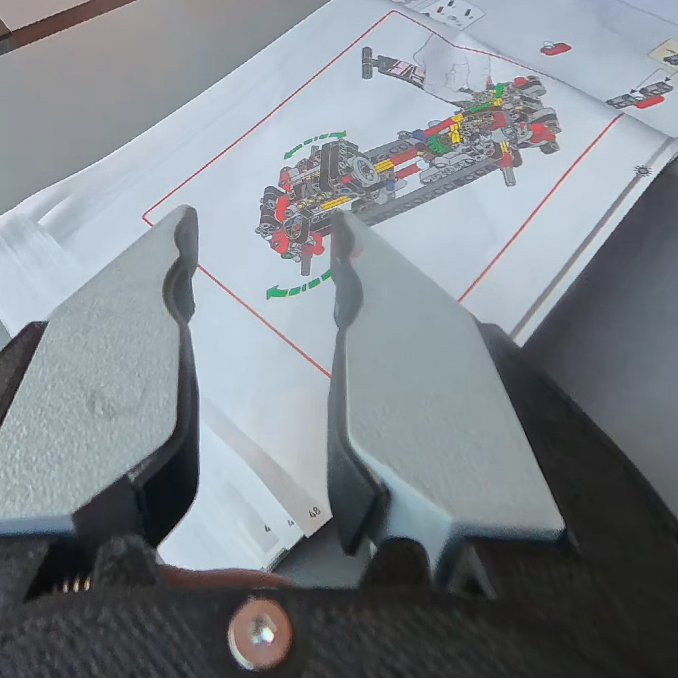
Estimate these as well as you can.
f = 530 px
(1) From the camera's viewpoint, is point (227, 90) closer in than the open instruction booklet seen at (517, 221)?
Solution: No.
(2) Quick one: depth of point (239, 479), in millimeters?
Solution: I'd say 187 millimeters.
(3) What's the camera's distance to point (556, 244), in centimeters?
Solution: Point (556, 244) sits about 21.9 centimeters away.
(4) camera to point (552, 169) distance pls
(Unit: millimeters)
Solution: It's 234 millimeters away.
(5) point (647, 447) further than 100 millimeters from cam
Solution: Yes.
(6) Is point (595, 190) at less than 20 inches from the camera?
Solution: Yes.
